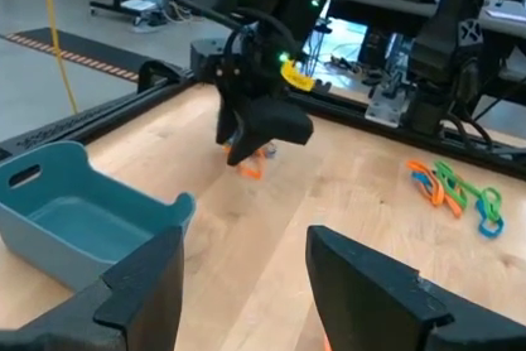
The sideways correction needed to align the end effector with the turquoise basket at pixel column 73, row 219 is 0.13 m to the left.
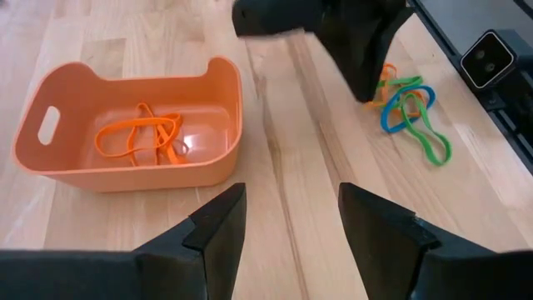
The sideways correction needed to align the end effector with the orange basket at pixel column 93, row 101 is 0.17 m to the left.
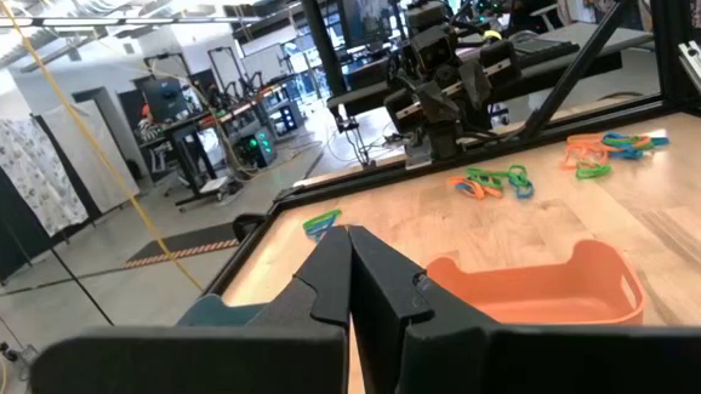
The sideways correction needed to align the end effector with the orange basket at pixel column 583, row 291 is 0.22 m to the right.
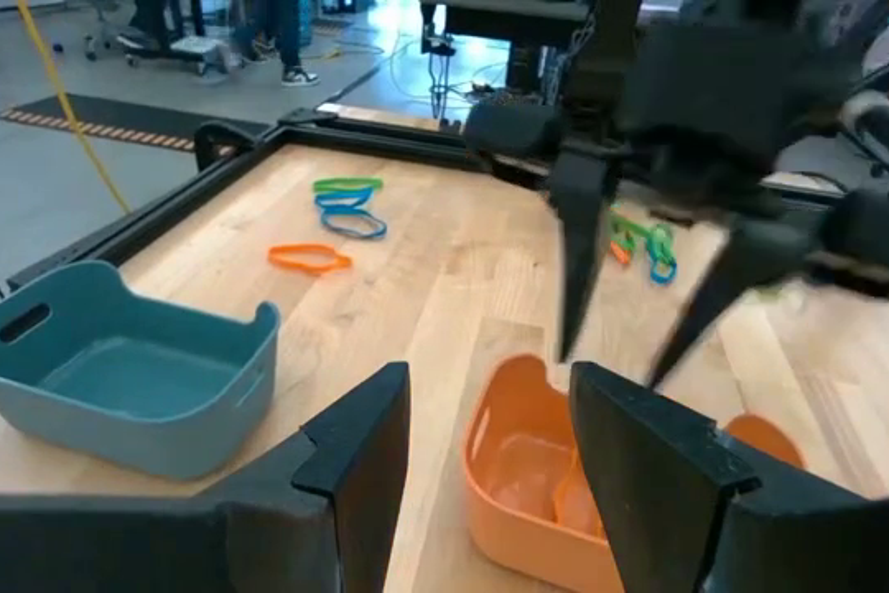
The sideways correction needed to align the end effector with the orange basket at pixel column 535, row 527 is 0.03 m to the right.
